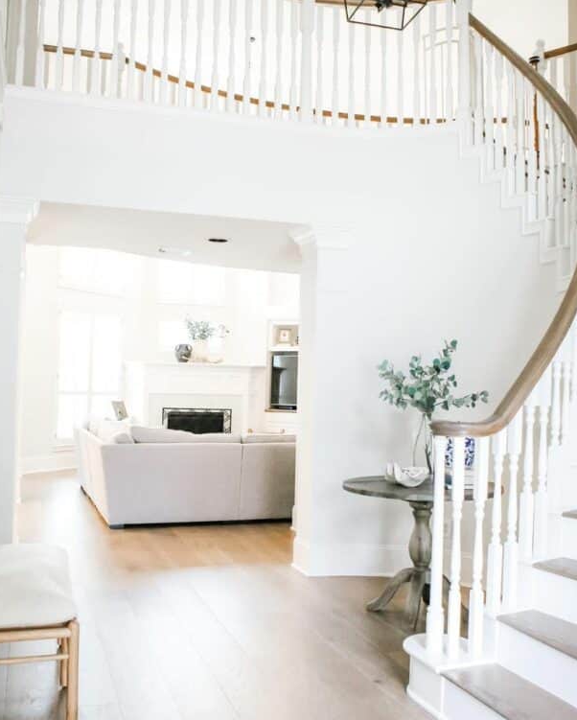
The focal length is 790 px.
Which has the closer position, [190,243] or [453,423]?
[453,423]

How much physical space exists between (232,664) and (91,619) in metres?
0.97

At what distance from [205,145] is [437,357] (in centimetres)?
201

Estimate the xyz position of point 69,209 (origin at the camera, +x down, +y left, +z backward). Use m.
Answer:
(-0.94, 1.36, -4.91)

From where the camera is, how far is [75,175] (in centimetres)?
471

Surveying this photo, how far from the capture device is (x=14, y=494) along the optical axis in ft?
14.8

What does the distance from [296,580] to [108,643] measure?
1.47m

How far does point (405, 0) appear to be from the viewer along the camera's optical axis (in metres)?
3.66

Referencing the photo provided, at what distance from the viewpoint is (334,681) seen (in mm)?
3239

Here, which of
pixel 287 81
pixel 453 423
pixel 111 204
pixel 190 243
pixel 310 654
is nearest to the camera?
pixel 453 423

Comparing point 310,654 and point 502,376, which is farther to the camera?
point 502,376

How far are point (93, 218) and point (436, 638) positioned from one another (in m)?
3.42

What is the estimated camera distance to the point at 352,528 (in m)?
5.05

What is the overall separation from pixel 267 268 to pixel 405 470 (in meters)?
3.23

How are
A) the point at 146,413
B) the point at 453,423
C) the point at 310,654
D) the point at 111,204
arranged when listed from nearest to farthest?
the point at 453,423 < the point at 310,654 < the point at 111,204 < the point at 146,413

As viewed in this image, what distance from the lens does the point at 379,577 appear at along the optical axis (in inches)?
196

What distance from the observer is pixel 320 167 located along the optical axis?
508cm

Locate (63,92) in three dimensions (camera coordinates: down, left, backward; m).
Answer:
(-1.59, 1.34, -4.69)

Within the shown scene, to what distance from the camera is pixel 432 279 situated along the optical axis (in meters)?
5.15

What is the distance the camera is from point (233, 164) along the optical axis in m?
4.97

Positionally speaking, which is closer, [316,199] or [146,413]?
[316,199]

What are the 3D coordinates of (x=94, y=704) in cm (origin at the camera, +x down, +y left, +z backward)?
(130, 73, -300)

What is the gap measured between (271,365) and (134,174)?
22.3ft
